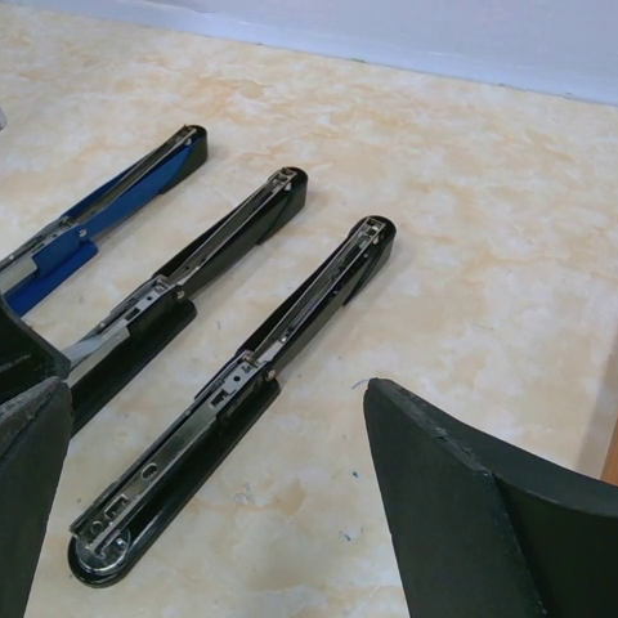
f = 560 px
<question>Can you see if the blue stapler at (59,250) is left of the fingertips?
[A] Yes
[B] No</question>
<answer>A</answer>
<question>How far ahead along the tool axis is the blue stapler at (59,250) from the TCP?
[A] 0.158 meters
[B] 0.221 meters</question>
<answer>B</answer>
